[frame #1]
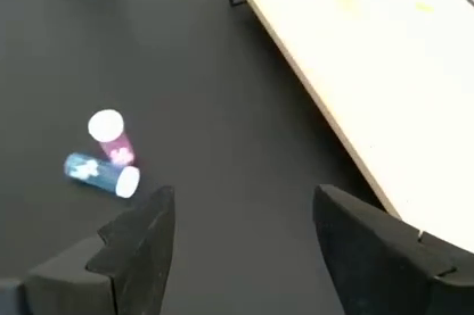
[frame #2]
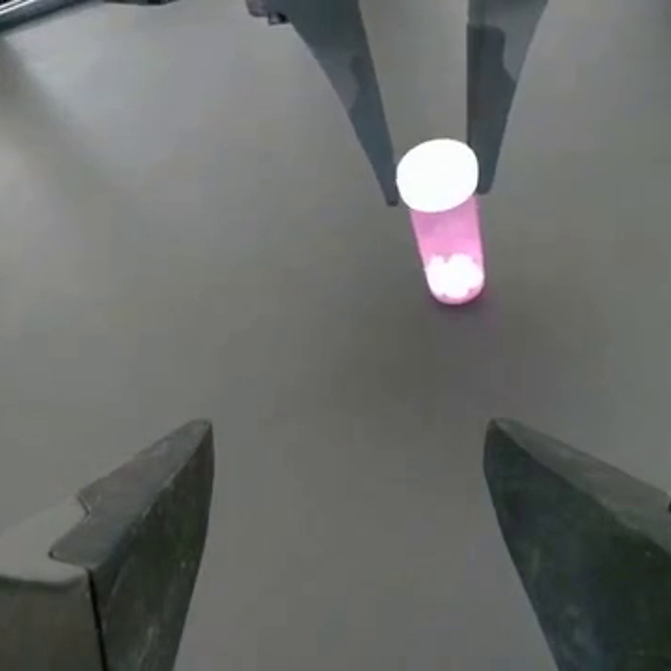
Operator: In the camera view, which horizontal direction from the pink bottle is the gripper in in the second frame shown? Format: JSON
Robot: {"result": "left"}
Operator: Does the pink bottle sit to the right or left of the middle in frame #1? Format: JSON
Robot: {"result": "left"}
